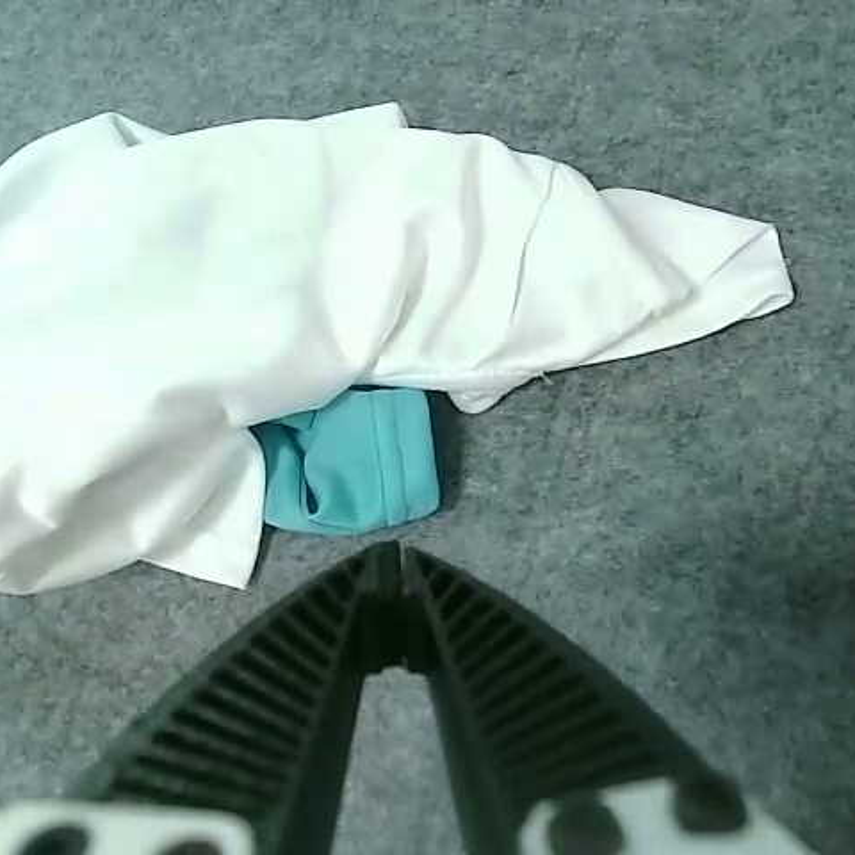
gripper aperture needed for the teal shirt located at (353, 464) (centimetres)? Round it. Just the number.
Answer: 6
